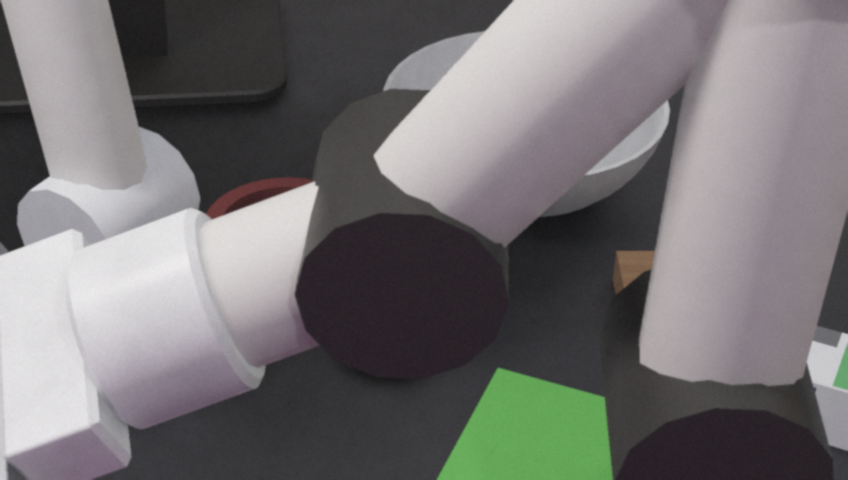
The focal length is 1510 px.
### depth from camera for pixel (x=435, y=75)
about 0.991 m

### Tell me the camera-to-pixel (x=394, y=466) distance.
about 0.760 m

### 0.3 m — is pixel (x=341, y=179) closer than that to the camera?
nope

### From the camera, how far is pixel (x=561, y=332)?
about 0.848 m

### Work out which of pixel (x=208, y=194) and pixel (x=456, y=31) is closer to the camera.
pixel (x=208, y=194)

